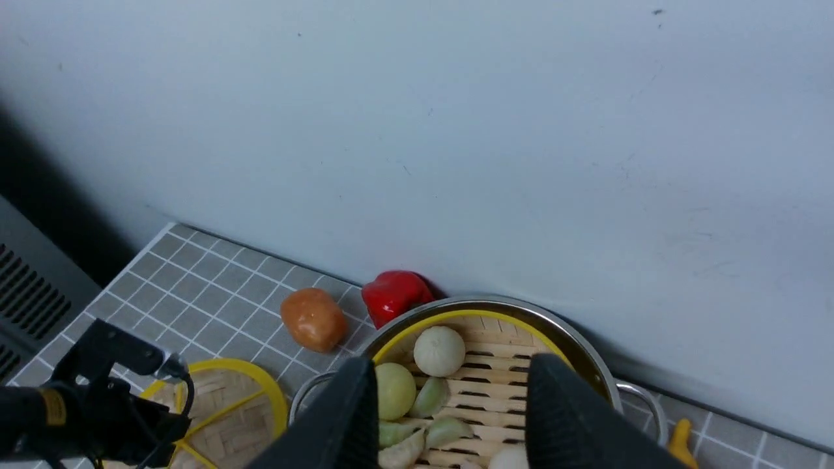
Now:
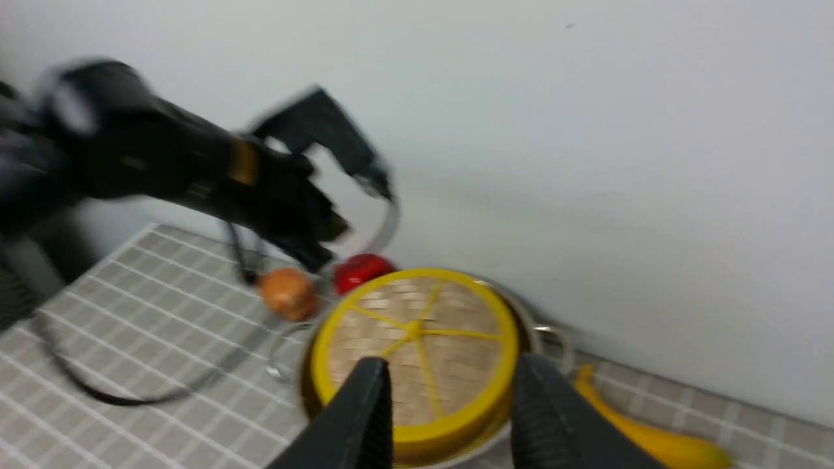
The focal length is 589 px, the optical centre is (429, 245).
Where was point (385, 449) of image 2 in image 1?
on the gripper
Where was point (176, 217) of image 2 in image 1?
[190, 218]
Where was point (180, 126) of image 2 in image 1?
moved
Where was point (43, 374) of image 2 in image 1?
hidden
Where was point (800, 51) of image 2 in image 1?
out of view
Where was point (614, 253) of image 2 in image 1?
[729, 304]
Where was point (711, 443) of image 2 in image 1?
out of view
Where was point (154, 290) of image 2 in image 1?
[172, 307]
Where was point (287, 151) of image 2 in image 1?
moved
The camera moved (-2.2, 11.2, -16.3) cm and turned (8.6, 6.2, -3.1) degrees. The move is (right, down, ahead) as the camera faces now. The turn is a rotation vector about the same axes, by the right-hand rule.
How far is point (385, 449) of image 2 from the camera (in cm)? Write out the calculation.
Same point in image 1: it moves with the camera, so can't triangulate
Estimated depth ~ 10.6 cm
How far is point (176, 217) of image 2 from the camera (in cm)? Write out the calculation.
Same point in image 1: (190, 218)
Lens distortion: small
Without the rotation = (190, 218) rotated by (-8.6, -6.2, 3.1) degrees = (111, 292)
Shift in y = 292 - 217 = 75 px
Pixels from centre = 292 - 245 = 47 px
Depth = (focal length * move down - pixels from centre * move ahead) / shift = (589 * 11.2 - 47 * (-16.3)) / 75 = (6596.8 - (-766.1)) / 75 = 7362.9 / 75 = 98.2 cm
